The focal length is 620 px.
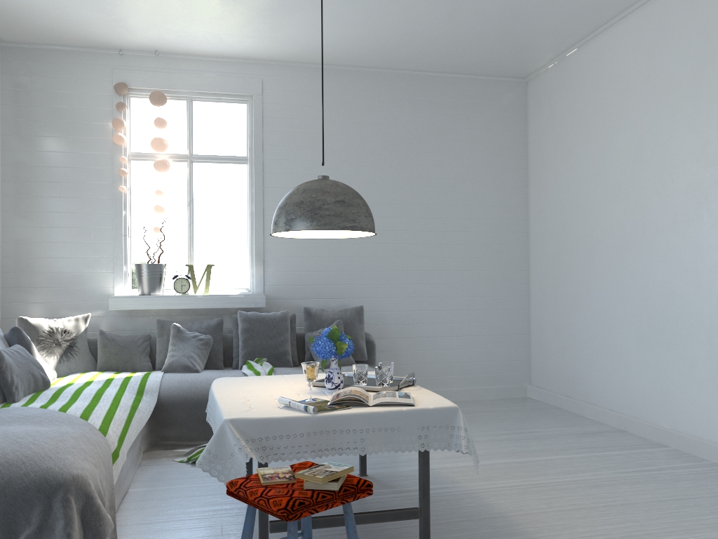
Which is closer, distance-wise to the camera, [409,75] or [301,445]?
[301,445]

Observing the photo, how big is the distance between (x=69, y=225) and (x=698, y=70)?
5685 mm

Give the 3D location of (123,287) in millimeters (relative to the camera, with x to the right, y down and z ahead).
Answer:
(-2362, 66, 6223)

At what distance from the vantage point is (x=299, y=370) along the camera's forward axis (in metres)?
5.72

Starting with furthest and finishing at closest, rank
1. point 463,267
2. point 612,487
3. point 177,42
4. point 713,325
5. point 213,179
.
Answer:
point 463,267 > point 213,179 > point 177,42 > point 713,325 > point 612,487

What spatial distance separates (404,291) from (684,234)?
294 centimetres

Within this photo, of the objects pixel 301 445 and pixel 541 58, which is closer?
pixel 301 445

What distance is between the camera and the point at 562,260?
650 cm

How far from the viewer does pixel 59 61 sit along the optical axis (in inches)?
241

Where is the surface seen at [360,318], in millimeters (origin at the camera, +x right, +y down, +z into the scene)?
(11, 381, 6325)

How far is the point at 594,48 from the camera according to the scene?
234 inches

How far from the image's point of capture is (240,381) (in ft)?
12.6

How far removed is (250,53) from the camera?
635 cm

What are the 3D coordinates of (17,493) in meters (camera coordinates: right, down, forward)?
(-1.51, 0.94, 2.76)

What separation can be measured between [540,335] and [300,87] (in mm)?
3784

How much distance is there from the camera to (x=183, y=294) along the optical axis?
623 cm

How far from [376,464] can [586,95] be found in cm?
408

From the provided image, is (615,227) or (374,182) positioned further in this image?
(374,182)

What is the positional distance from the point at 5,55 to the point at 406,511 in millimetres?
5779

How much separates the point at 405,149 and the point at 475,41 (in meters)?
1.35

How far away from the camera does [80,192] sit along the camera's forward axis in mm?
6157

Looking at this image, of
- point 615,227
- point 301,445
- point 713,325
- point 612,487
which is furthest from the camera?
point 615,227

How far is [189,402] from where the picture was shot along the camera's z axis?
5034 mm
